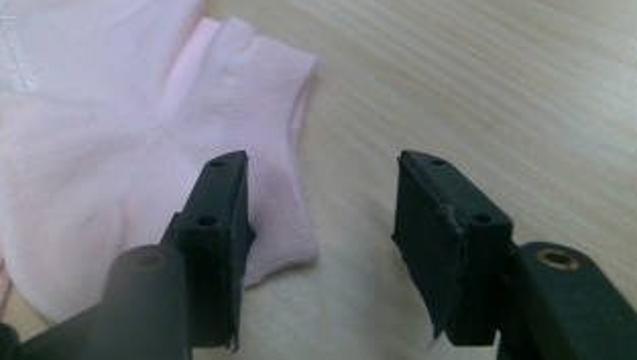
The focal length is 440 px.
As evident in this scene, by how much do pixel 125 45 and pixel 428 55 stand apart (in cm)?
10.1

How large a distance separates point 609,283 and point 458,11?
0.12 meters

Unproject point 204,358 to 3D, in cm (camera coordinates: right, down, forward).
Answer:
(-2.6, 4.0, 10.0)

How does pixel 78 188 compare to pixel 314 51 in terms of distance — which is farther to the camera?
pixel 314 51

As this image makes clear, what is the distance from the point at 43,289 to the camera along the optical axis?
10.3cm

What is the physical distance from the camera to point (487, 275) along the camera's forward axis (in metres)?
0.07

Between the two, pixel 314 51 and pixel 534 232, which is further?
pixel 314 51

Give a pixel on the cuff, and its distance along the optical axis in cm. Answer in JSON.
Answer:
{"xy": [261, 121], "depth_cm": 12.3}

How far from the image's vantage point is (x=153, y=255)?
0.219ft

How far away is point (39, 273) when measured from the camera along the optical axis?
10.5cm

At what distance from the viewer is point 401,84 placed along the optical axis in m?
0.14

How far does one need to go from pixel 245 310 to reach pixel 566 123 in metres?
0.11

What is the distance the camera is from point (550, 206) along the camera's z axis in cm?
12.5

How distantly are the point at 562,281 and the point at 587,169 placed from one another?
8.2 cm

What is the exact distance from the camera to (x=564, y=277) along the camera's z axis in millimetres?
65

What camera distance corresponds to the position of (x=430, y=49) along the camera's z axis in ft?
0.49

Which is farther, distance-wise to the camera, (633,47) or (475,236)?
(633,47)

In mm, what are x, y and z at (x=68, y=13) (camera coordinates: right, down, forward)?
(-88, -59, 146)
